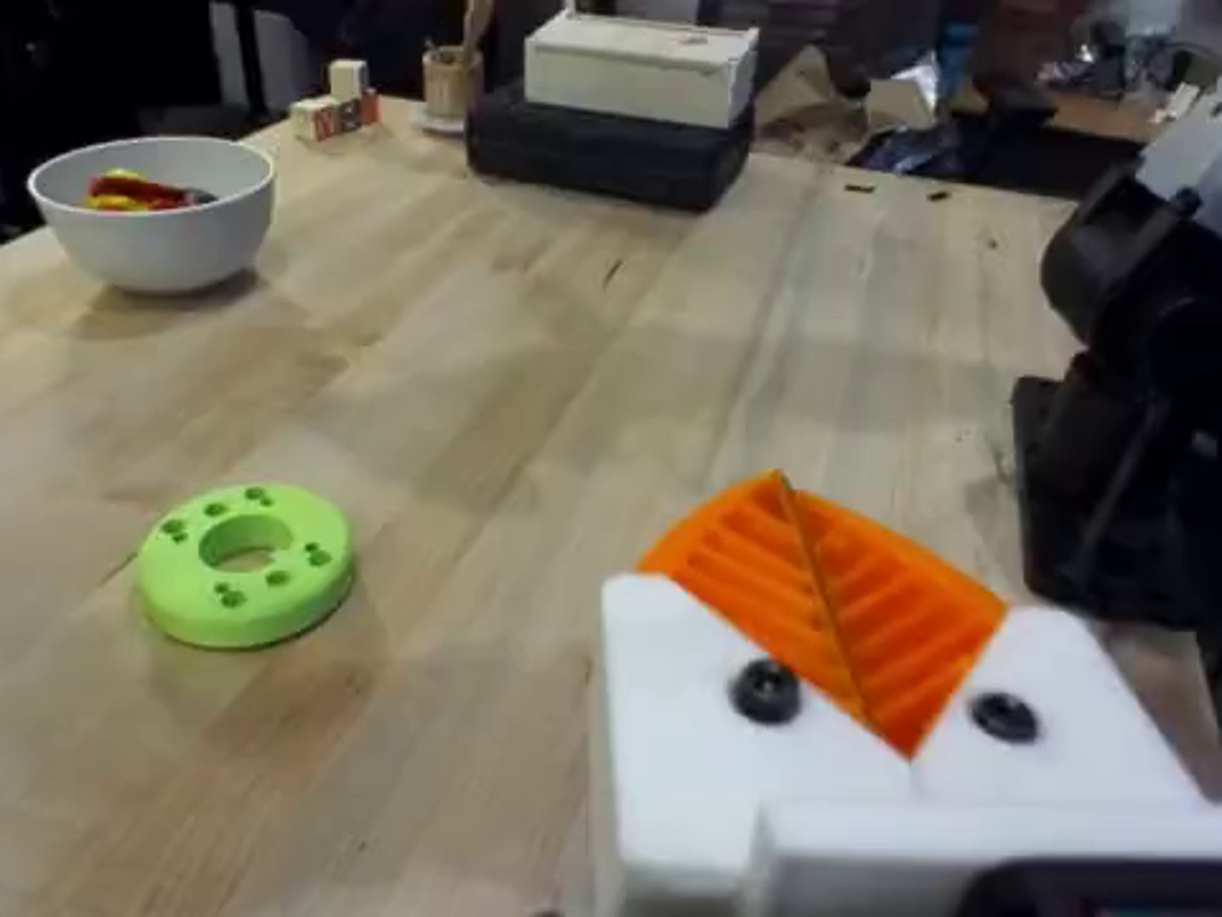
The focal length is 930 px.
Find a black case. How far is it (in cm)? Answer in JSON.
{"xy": [604, 141], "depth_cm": 78.6}
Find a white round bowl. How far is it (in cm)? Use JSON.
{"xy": [148, 210], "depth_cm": 60.5}
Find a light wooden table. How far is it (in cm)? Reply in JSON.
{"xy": [591, 332], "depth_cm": 60.9}
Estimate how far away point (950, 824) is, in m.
0.085
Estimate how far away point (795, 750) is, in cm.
10.5
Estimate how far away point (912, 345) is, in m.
0.613
